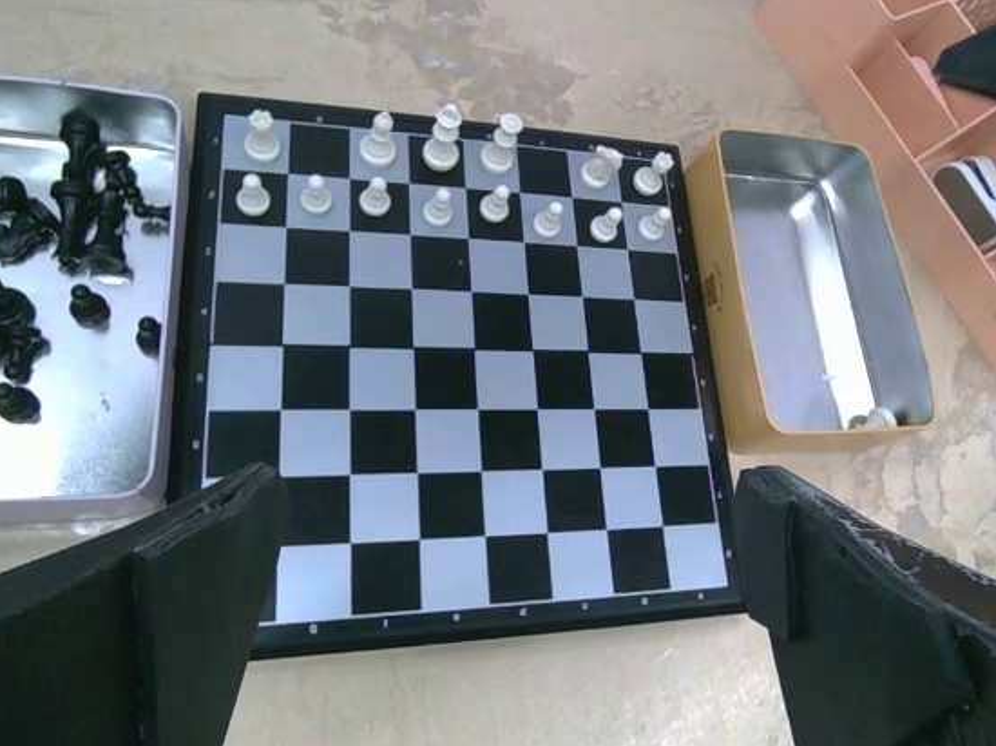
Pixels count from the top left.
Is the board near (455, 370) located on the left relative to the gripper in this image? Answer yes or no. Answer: Yes
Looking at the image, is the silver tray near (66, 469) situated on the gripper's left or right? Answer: Left
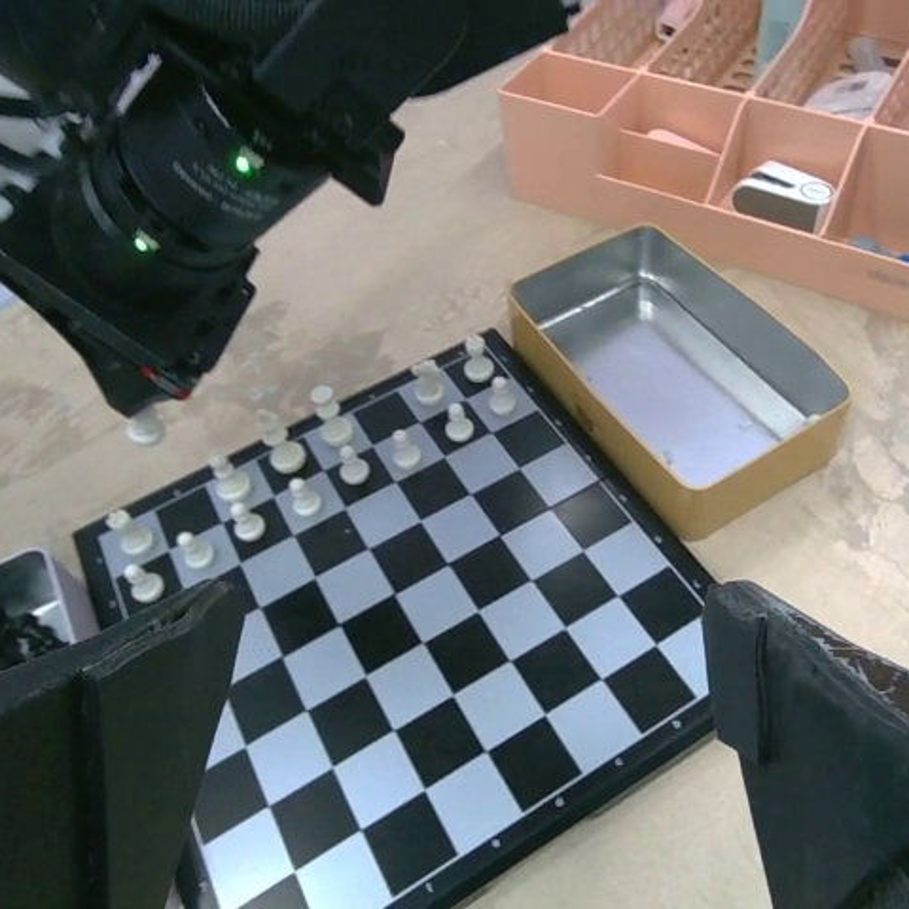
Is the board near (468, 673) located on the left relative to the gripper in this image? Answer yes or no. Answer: Yes
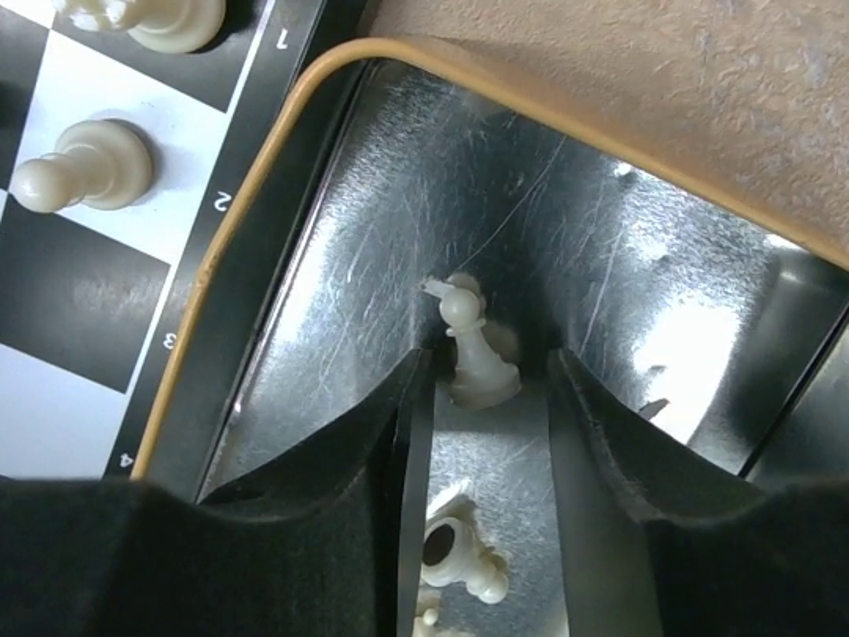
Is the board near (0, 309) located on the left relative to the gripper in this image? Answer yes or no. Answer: Yes
